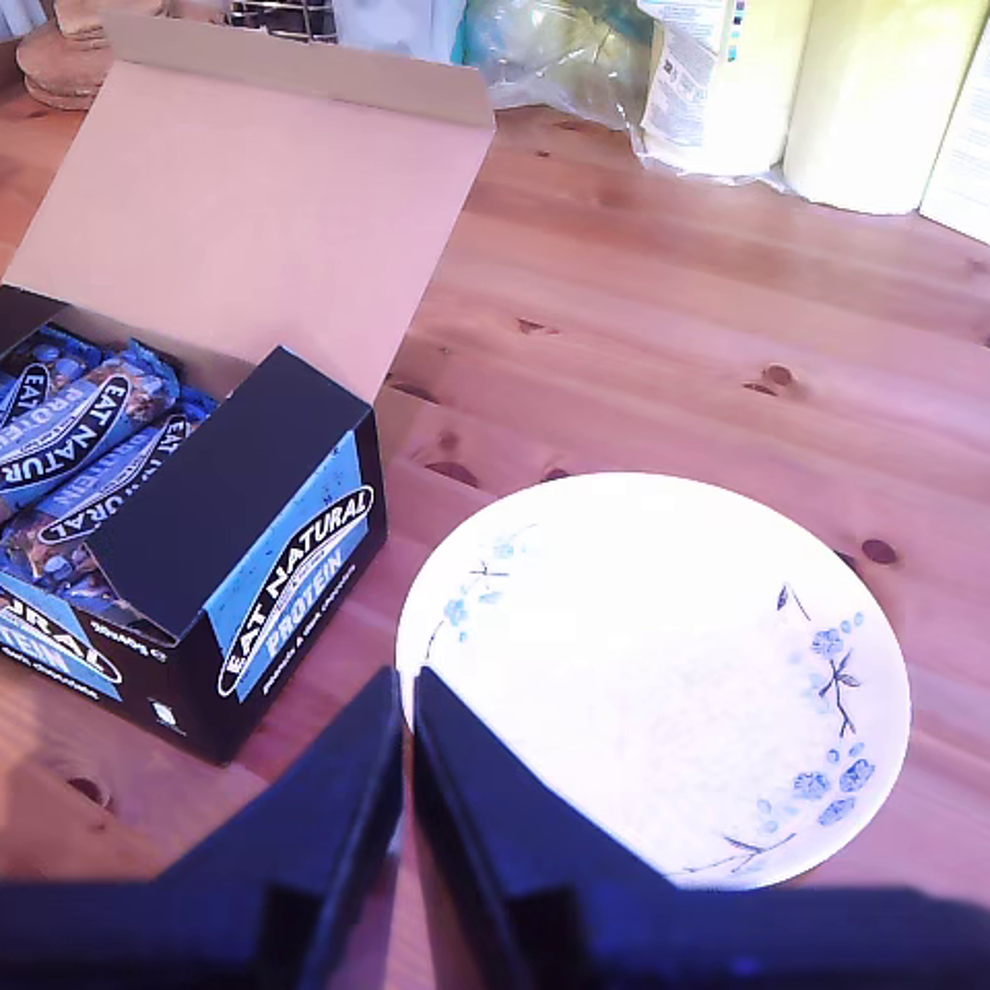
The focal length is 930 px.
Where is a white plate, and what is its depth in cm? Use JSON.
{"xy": [669, 648], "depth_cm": 40.1}
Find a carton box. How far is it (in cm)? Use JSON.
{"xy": [250, 207], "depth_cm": 45.5}
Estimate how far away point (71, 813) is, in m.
0.383
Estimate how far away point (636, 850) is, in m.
0.343
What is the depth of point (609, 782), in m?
0.363
